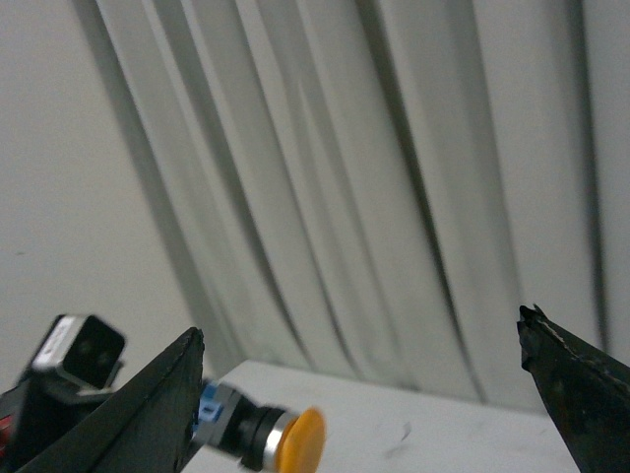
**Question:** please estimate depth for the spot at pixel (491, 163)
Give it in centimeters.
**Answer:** approximately 42.0 cm

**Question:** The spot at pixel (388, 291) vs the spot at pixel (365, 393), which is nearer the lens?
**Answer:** the spot at pixel (388, 291)

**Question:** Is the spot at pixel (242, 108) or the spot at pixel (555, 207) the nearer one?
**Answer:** the spot at pixel (555, 207)

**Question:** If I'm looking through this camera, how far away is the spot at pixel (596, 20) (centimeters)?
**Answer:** approximately 32.0 cm

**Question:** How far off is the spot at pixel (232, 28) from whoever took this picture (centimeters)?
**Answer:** approximately 56.1 cm

